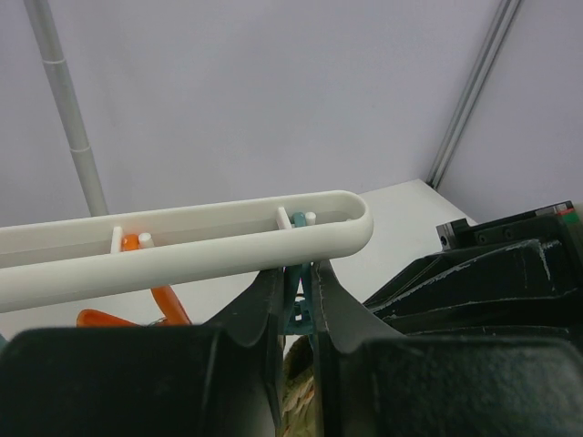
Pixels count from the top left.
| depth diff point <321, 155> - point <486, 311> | 0.594 metres |
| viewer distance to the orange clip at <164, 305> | 0.136 metres |
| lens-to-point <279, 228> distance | 0.122 metres |
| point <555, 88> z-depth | 0.702 metres |
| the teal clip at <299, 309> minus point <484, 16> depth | -0.598 metres |
